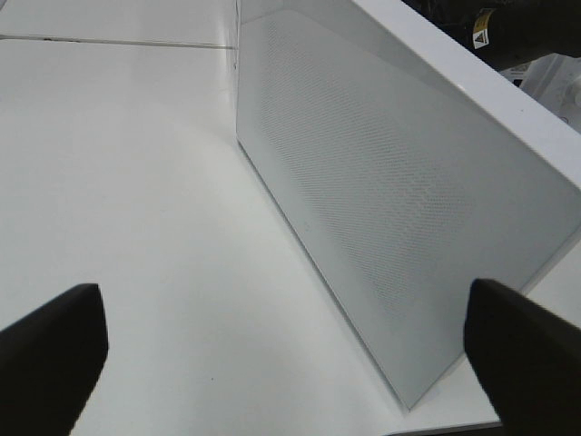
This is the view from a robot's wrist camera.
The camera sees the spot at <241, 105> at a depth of 0.491 m.
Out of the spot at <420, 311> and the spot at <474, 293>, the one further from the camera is the spot at <420, 311>.
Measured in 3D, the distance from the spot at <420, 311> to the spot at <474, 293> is 0.182 m.
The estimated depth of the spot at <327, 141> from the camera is 0.339 m.
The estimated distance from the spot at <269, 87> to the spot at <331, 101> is 0.109 m.
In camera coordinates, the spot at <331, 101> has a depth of 0.319 m.
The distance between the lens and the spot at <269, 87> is 0.411 m.
